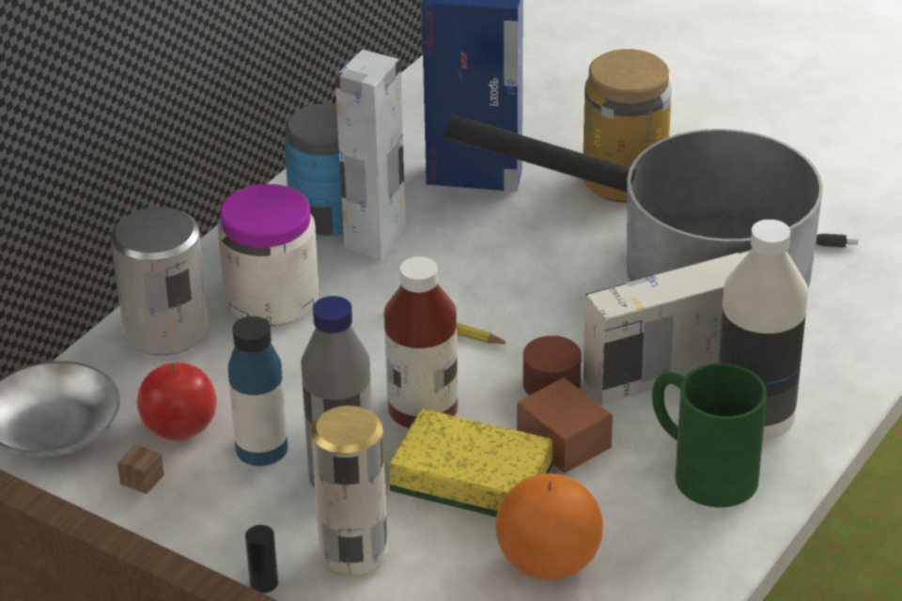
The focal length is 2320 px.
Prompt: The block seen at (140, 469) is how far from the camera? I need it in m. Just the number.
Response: 1.85

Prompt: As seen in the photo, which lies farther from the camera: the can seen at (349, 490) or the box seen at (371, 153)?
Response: box

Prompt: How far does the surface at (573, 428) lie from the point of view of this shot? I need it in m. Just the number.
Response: 1.86

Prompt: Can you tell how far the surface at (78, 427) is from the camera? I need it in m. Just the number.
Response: 1.92

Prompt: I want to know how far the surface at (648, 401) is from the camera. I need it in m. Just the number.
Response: 1.94

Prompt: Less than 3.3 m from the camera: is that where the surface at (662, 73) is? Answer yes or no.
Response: yes

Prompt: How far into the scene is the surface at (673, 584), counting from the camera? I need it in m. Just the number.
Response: 1.77

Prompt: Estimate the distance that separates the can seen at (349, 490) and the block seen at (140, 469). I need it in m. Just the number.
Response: 0.21

